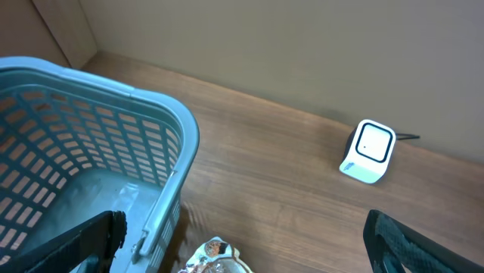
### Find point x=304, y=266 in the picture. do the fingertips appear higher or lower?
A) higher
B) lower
A

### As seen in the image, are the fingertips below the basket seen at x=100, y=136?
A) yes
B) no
A

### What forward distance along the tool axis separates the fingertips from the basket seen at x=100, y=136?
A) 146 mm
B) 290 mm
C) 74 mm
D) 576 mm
B

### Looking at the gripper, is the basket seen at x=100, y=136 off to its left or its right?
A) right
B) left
B

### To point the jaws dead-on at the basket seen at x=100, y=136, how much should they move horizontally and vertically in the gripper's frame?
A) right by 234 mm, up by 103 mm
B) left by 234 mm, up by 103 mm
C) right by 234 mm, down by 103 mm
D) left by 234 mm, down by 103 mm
D

